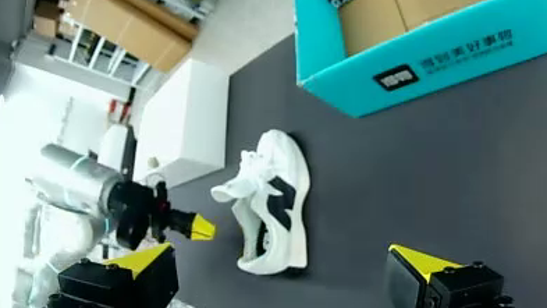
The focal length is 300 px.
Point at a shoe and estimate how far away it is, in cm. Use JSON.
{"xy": [267, 190], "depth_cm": 52.1}
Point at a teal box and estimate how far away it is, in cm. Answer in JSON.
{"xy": [511, 27], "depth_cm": 26.3}
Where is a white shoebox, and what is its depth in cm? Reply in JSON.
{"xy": [180, 148], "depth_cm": 70.5}
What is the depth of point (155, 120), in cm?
91.5
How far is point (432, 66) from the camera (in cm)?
36.3
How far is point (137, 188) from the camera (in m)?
0.46
